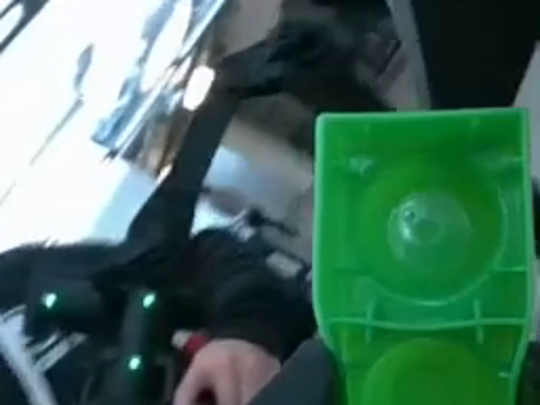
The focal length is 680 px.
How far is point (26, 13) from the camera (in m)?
2.831
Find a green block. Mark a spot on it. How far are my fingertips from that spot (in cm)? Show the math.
Where the fingertips would meet: pixel (432, 372), depth ≈ 10.9 cm
Green block: pixel (427, 258), depth ≈ 10.0 cm
Ahead = object depth - fingertip depth = 10.0 - 10.9 = -0.9 cm
Right of the fingertips ≈ -0.2 cm
Down from the fingertips ≈ -1.8 cm
Distance = sqrt(ahead^2 + right^2 + down^2) = sqrt((-0.9)^2 + (-0.2)^2 + (-1.8)^2) = 2.0 cm
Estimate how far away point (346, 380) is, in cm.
8.8
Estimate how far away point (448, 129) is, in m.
0.099
